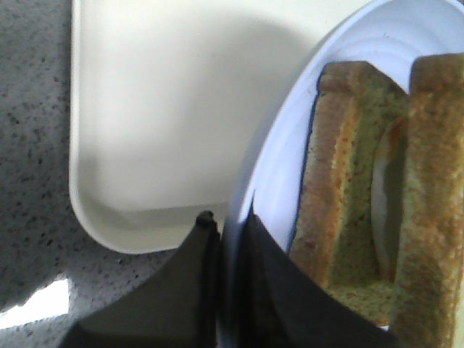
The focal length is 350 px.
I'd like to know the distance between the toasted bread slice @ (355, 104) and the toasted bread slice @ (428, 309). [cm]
8.1
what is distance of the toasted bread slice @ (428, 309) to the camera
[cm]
12.1
